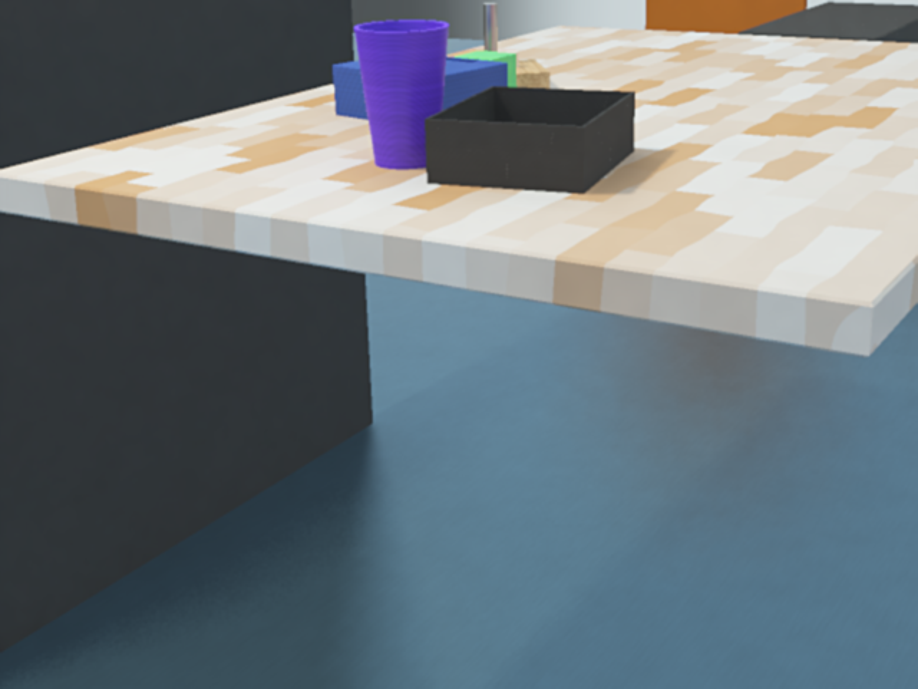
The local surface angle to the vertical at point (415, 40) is 6°.
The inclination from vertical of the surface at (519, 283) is 0°.
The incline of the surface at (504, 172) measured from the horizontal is 90°.
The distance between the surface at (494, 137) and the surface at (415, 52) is 0.092 m.
